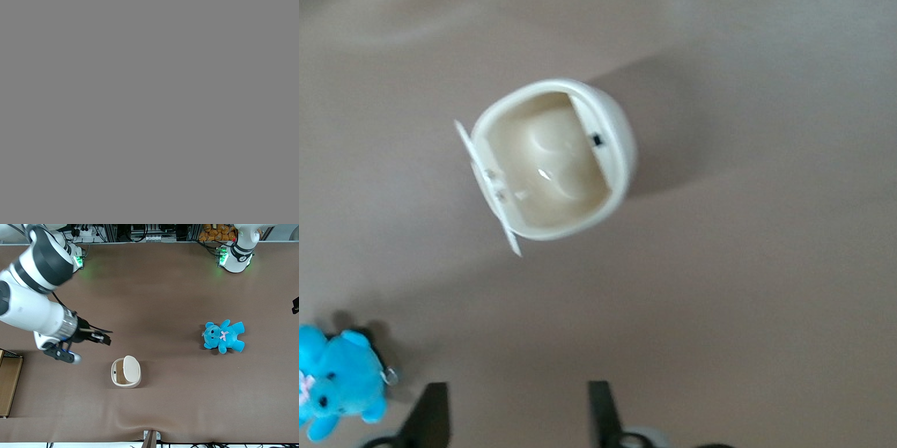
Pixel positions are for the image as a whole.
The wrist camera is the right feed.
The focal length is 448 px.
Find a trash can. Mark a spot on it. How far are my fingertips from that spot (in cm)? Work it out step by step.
Where the fingertips would meet: pixel (521, 390), depth ~ 15.5 cm
Trash can: pixel (620, 150), depth ~ 36.5 cm
Forward = object depth - fingertip depth = 36.5 - 15.5 = 21.0 cm
Right of the fingertips ~ 6.7 cm
Down from the fingertips ~ -12.5 cm
Distance = sqrt(forward**2 + right**2 + down**2) = sqrt(21.0**2 + 6.7**2 + (-12.5)**2) = 25.3 cm
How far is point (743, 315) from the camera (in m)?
0.52
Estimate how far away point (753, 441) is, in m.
0.56
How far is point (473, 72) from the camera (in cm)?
52.4
